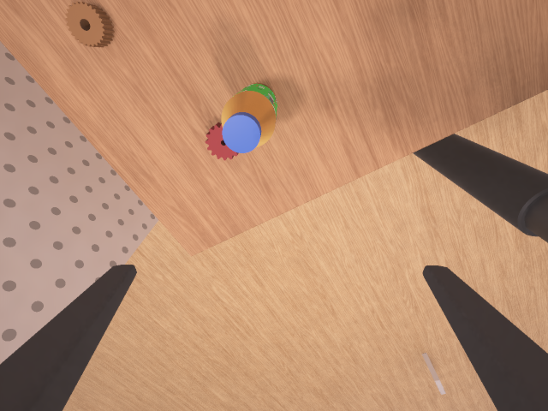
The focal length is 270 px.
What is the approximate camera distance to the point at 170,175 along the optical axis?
0.408m

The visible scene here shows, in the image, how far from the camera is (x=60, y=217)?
58.1 centimetres

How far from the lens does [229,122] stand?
0.207m

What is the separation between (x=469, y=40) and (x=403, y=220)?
1.303m

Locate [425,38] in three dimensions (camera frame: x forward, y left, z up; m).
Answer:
(0.315, -0.179, 0.197)

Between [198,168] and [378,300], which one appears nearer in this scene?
[198,168]

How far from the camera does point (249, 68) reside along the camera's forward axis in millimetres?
335

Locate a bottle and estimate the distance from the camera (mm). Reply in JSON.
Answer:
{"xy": [246, 125], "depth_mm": 208}

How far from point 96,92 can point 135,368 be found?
8.507ft

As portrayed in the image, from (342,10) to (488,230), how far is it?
5.533 feet

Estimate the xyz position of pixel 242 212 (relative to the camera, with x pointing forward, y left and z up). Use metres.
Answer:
(0.436, 0.051, -0.012)

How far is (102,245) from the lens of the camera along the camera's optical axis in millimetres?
644

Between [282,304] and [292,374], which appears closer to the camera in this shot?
[282,304]

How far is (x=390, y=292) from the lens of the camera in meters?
1.752

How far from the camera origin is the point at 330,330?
6.399 ft

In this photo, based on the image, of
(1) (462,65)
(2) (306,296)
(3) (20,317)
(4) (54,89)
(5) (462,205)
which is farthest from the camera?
(2) (306,296)

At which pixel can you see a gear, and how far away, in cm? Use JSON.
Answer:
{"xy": [218, 143], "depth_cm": 36.3}

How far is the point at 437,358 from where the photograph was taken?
6.790 ft

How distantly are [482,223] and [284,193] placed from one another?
5.126 ft
